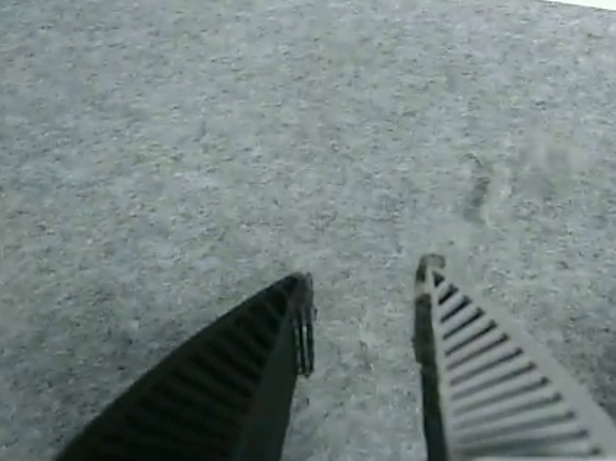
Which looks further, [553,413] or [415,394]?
[415,394]

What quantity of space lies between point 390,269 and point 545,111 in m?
0.138

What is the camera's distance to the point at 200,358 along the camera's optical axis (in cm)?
10.7

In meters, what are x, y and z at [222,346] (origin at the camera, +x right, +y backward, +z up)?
(-0.014, -0.110, -0.019)

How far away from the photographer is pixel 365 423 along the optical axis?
0.216 m

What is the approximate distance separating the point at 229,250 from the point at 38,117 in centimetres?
14.7

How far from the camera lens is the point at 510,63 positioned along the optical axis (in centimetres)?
36.7

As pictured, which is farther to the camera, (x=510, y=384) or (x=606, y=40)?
(x=606, y=40)

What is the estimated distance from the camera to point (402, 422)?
0.216m

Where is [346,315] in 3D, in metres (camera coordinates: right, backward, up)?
(0.014, -0.247, -0.032)

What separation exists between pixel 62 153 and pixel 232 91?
0.308 feet

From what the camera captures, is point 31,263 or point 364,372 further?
point 31,263

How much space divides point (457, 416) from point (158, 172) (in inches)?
9.63

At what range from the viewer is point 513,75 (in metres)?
0.359

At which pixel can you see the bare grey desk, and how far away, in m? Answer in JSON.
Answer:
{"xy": [307, 59], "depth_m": 0.381}

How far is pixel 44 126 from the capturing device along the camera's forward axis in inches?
13.44

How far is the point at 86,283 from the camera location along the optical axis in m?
0.264

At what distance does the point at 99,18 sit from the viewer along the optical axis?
16.75 inches
